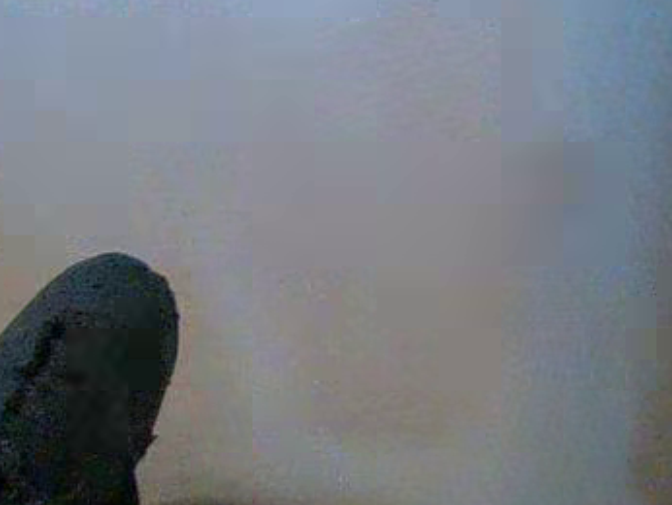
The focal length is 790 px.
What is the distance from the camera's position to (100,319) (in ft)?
0.28

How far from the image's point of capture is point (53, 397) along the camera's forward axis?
73 millimetres

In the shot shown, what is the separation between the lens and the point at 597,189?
0.31 metres

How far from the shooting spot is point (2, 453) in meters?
0.07

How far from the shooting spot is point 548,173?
303 mm

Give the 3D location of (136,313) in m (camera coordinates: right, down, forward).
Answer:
(-0.023, 0.007, 0.091)

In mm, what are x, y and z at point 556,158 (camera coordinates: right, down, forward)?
(83, -35, 296)

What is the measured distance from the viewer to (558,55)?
25.8 cm

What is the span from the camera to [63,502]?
2.76 inches

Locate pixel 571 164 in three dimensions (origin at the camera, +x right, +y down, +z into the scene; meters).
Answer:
(0.089, -0.033, 0.297)

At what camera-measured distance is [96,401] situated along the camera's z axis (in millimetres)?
78

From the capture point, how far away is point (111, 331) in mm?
85
